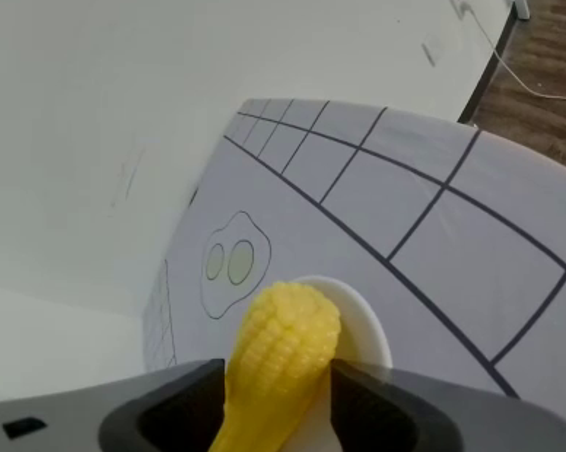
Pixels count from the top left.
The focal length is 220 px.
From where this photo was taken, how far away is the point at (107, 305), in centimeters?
Roughly 45 cm.
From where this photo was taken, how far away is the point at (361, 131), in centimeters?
Roughly 15 cm.
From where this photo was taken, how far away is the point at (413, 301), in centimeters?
Roughly 9 cm.
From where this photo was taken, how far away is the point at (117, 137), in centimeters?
Roughly 33 cm.
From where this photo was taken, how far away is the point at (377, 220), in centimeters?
Roughly 12 cm.
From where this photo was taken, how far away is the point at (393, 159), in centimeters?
Roughly 12 cm.
